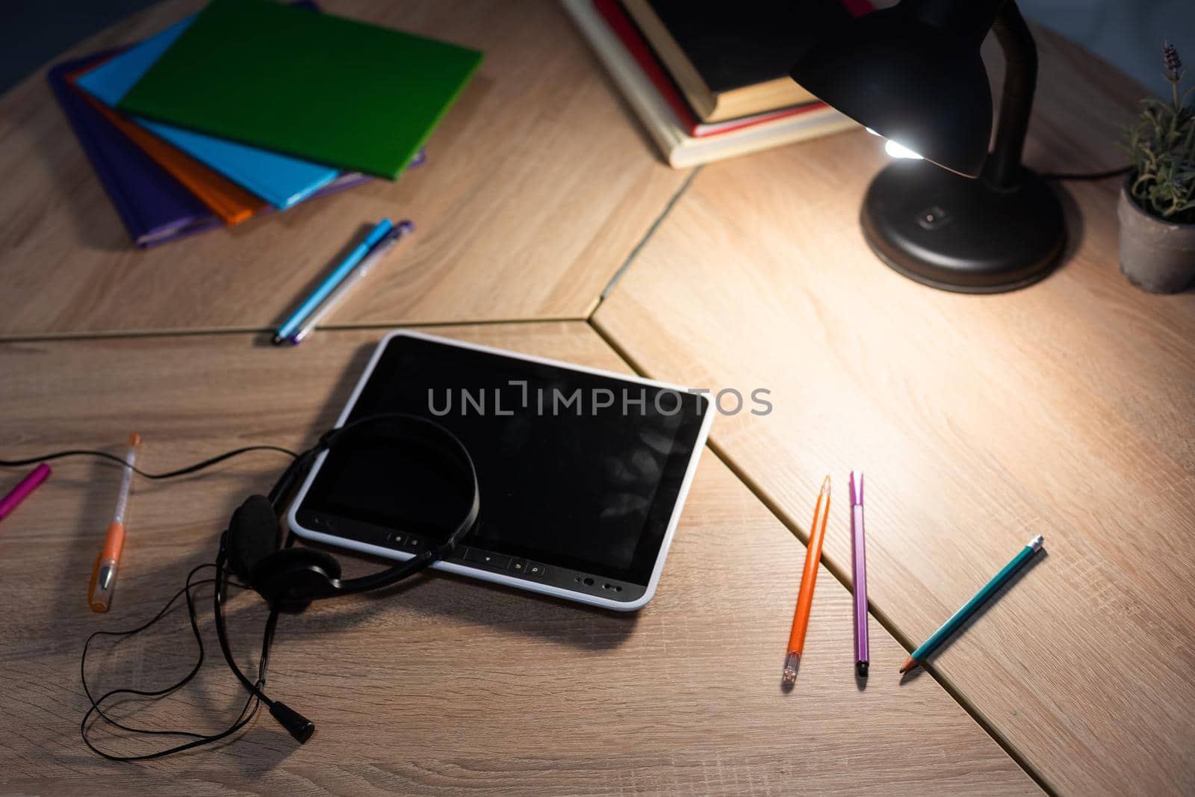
please estimate depth for the orange pen at x=806, y=583
(Unit: centimetres) Estimated at 105.8 cm.
Find the distance between the blue notebook at x=206, y=147 and the white tablet at x=529, y=471. (Unit: centimetres) About 41.4 cm, straight-line.
Taking 200 cm as the threshold, is the purple pencil at x=858, y=576 beyond it from the camera? no
Is the distance from the camera to the blue notebook at x=206, y=147 greater than the distance to the white tablet at x=529, y=471? yes
is the purple notebook at x=140, y=172 further away than 300 cm from cam no
